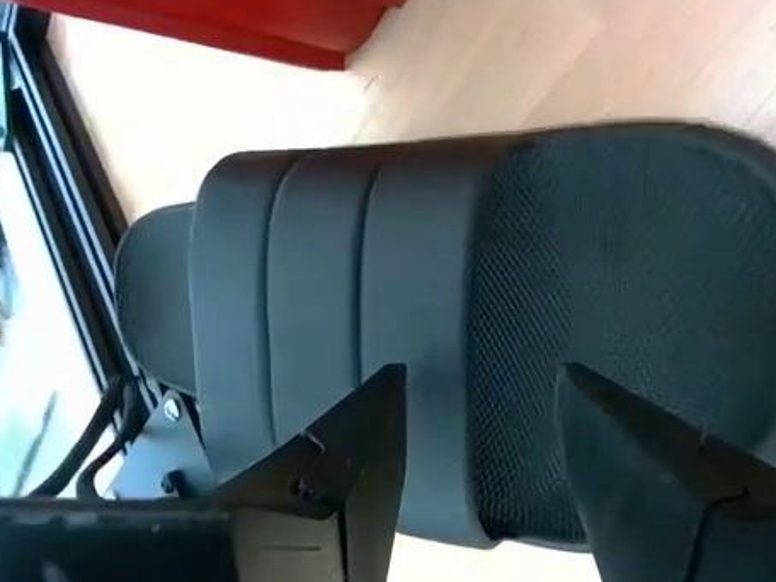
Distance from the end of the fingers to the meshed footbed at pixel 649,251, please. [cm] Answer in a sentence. The distance separating the meshed footbed at pixel 649,251 from the fingertips is 4 cm.
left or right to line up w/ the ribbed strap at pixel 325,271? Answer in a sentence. To reach the ribbed strap at pixel 325,271, the hand has to go left.
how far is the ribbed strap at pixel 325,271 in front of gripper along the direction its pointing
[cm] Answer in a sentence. The forward offset of the ribbed strap at pixel 325,271 from the gripper's fingertips along the approach axis is 2 cm.
